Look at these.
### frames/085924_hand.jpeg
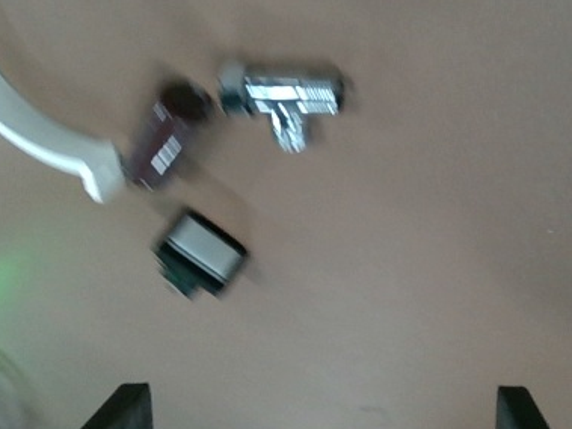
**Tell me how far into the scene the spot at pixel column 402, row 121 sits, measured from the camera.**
about 279 mm

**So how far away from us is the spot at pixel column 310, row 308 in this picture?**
about 391 mm

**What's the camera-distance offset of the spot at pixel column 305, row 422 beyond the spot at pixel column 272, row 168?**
about 152 mm

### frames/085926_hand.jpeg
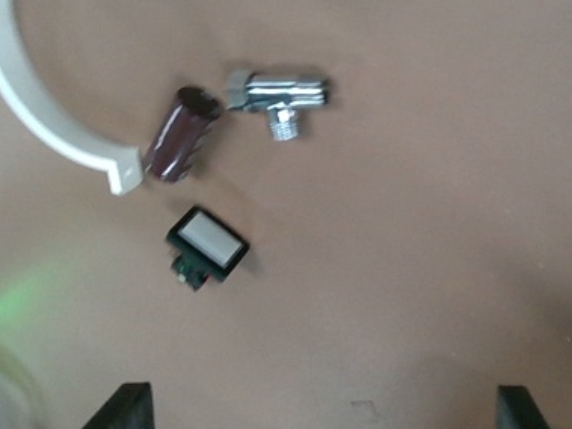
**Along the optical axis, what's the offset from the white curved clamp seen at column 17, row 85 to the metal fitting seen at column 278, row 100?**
about -82 mm

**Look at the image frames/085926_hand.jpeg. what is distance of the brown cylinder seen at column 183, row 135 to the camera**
about 368 mm

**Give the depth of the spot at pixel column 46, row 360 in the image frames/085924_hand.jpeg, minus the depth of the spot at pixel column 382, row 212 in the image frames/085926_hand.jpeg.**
209 mm

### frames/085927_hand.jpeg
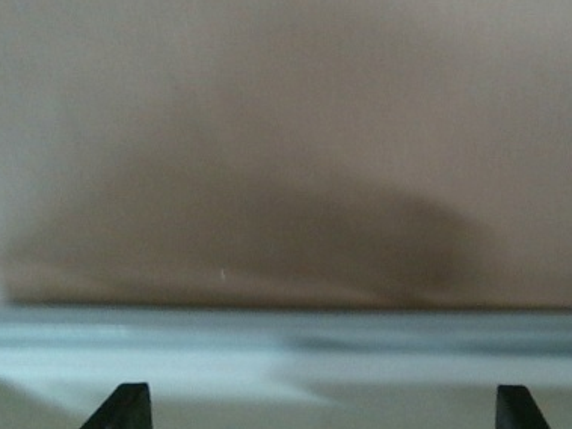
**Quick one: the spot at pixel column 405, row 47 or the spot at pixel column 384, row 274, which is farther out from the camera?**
the spot at pixel column 384, row 274

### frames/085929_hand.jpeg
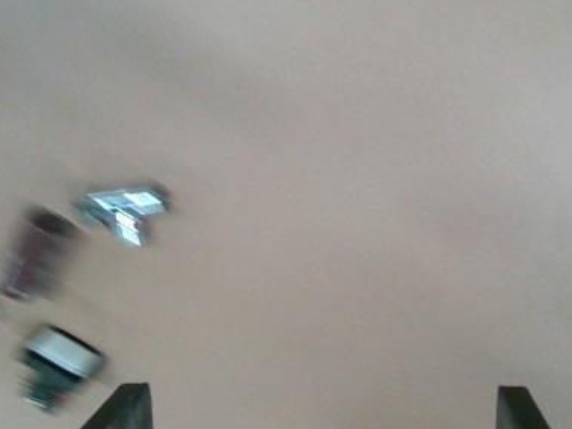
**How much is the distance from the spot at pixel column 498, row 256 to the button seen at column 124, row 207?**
about 262 mm

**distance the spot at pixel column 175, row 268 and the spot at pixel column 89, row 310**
about 78 mm

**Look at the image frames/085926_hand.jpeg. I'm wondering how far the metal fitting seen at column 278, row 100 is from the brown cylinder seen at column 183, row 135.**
about 69 mm

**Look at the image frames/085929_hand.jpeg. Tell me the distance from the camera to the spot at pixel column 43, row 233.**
about 425 mm

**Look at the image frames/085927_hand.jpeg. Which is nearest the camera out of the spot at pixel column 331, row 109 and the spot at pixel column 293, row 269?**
the spot at pixel column 331, row 109

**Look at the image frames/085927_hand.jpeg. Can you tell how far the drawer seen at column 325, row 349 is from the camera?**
about 193 mm

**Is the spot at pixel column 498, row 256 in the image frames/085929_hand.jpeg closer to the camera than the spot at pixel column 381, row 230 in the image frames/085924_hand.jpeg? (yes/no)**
no

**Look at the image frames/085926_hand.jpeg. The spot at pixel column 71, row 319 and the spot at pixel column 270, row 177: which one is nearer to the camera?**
the spot at pixel column 270, row 177

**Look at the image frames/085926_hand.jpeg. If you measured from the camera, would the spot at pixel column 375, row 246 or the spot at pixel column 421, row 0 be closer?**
the spot at pixel column 421, row 0

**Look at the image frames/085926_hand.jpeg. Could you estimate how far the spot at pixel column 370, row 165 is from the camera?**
about 354 mm

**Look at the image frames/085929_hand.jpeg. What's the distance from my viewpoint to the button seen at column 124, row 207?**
about 416 mm

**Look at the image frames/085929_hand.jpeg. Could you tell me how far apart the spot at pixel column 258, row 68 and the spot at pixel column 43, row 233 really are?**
about 187 mm

